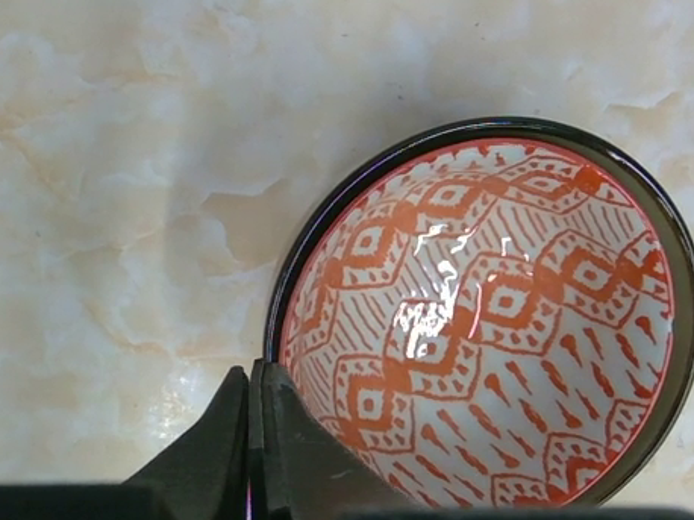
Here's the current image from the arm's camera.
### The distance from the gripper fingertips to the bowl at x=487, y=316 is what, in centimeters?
8.6 cm

